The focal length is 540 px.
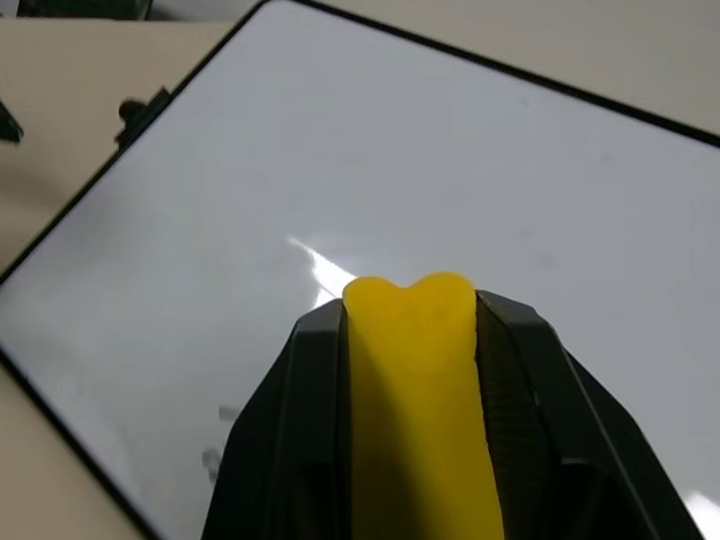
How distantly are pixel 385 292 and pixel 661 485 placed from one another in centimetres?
5.5

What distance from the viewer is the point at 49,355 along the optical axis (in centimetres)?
19.4

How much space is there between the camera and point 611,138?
0.179m

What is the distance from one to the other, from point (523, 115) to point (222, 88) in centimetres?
12.7

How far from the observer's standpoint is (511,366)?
0.075m

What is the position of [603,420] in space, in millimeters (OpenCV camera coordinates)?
(30, 19, 65)

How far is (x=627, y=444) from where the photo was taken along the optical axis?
0.063 metres

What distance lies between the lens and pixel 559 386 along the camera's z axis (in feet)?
0.224

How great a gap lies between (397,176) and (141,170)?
110mm

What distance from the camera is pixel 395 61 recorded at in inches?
8.29

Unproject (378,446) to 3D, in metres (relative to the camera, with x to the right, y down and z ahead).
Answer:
(0.003, 0.030, 0.090)

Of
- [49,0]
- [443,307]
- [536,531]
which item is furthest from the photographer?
[49,0]

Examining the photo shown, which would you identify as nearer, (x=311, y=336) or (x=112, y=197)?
(x=311, y=336)

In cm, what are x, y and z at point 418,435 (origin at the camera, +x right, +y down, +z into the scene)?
(1.0, 2.8, 9.0)

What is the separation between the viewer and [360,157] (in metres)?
0.196

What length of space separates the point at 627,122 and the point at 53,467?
0.733 feet

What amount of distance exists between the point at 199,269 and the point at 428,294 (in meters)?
0.116

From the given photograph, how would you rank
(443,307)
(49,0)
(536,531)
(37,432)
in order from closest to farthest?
(536,531)
(443,307)
(37,432)
(49,0)

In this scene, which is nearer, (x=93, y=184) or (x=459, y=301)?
(x=459, y=301)

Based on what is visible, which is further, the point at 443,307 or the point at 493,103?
the point at 493,103

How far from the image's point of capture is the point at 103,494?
0.166 m

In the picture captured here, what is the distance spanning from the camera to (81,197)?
0.224m

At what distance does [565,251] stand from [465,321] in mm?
82
